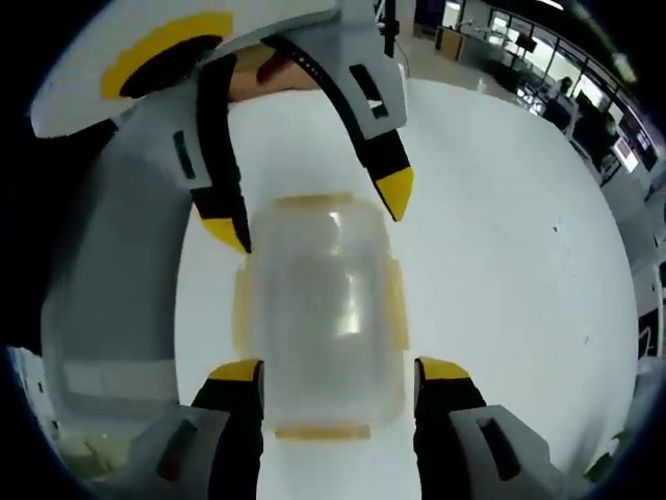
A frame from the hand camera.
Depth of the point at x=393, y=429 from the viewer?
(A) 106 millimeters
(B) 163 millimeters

(B) 163 millimeters

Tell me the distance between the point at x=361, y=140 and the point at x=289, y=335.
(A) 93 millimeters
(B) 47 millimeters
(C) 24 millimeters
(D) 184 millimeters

(D) 184 millimeters

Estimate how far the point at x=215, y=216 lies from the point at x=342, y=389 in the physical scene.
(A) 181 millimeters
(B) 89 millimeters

(A) 181 millimeters

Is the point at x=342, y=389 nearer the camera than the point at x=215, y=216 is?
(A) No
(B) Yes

(A) No

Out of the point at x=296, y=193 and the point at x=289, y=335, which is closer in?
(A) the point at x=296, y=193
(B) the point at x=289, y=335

(B) the point at x=289, y=335

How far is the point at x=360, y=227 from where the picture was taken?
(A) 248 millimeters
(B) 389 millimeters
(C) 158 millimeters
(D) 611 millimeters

(A) 248 millimeters

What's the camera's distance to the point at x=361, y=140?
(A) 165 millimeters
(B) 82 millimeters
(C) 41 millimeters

(B) 82 millimeters

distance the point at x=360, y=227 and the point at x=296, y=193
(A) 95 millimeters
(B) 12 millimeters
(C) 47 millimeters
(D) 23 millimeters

(A) 95 millimeters

